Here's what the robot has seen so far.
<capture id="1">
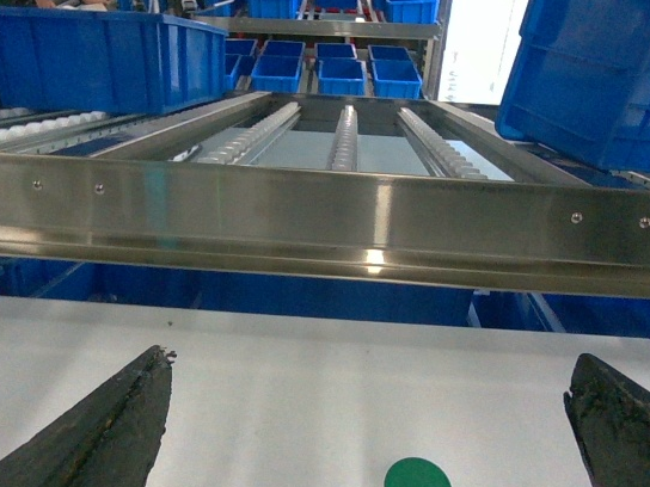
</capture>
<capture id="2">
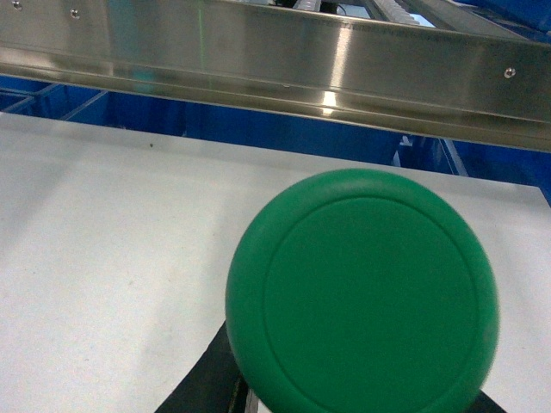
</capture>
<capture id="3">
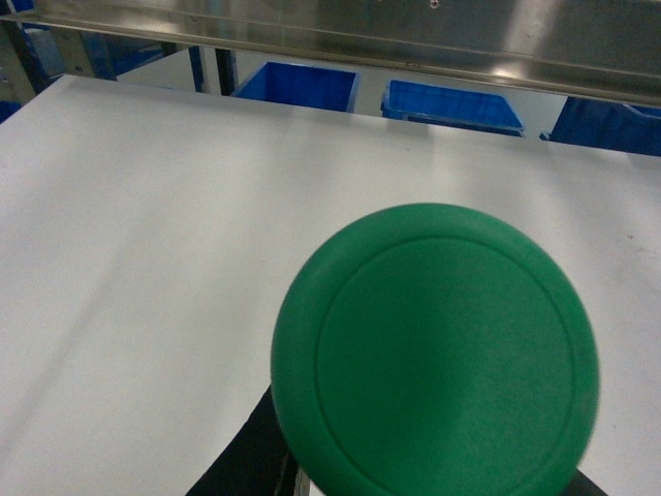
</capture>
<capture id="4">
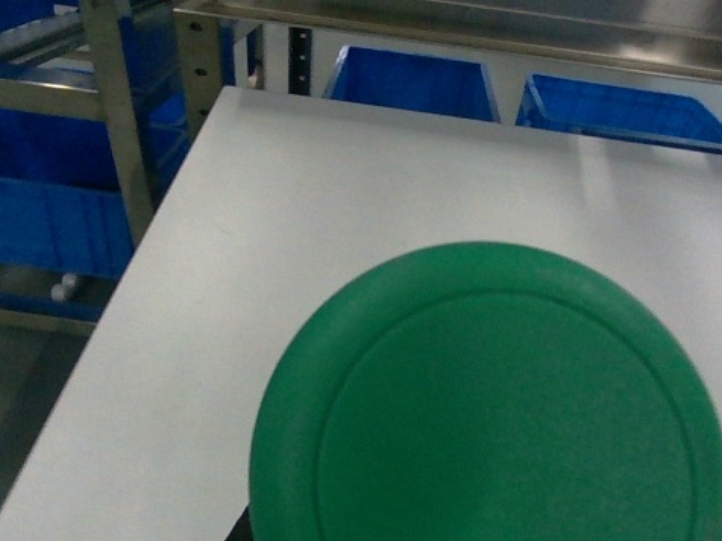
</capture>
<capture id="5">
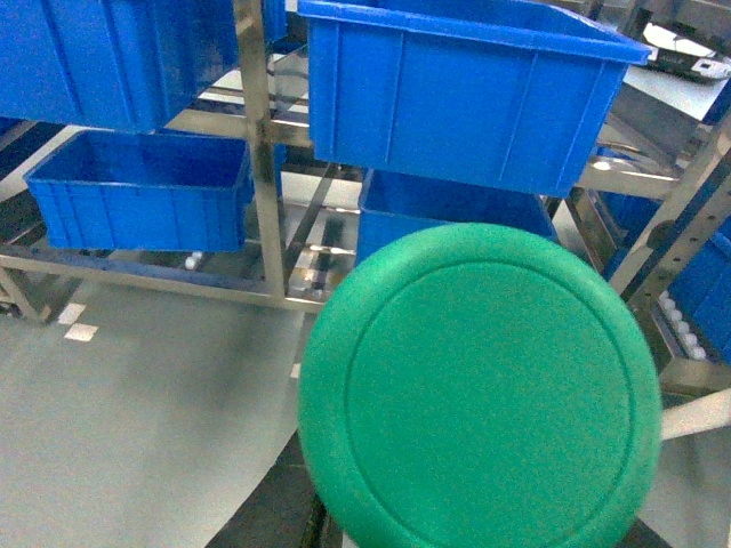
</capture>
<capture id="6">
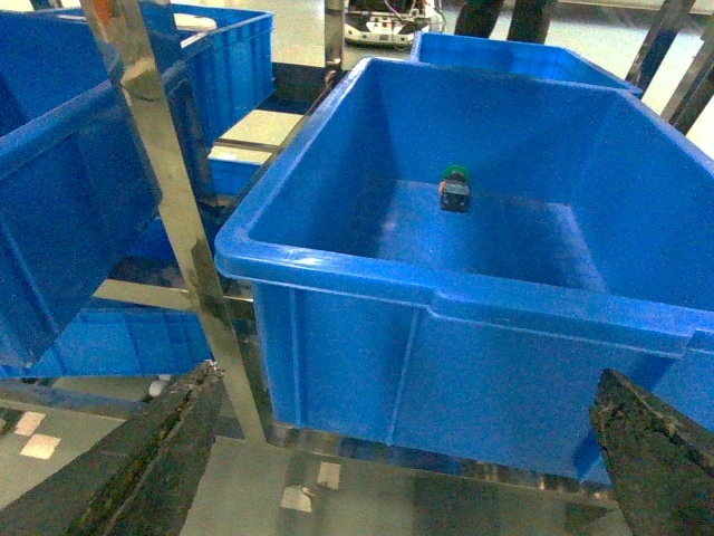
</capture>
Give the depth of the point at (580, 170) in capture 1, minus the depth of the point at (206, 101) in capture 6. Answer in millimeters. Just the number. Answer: -213
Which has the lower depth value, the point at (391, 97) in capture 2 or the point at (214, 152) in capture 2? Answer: point at (391, 97) in capture 2
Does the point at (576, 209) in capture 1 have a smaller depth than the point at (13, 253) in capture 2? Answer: No
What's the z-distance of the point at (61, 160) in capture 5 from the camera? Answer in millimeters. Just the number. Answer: 1013
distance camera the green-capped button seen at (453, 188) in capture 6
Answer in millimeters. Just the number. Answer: 619
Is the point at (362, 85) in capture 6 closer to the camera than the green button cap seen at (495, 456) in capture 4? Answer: No
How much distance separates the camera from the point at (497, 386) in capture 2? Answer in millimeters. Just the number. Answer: 279
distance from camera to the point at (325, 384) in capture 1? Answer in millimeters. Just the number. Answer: 427
